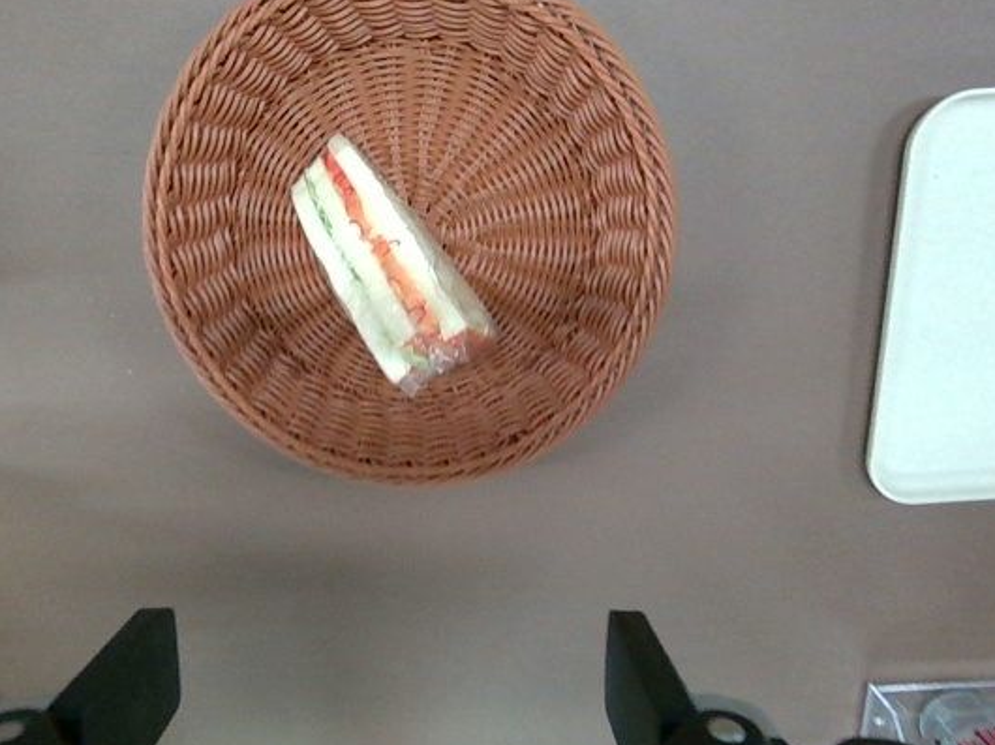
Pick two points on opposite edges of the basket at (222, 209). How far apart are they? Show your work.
True size ≈ 28.8 cm
Edge pixels: (143, 214), (674, 214)
Apparent size = 674 - 143 = 531 px
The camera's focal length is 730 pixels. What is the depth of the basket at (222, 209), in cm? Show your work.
Distance = focal length · true size / apparent size = 730 · 28.8 / 531 = 39.6 cm
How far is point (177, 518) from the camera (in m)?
0.516
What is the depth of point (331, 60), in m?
0.411
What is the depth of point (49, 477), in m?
0.506
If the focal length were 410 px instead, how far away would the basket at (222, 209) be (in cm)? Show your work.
Distance = focal length · true size / apparent size = 410 · 28.8 / 531 = 22.2 cm
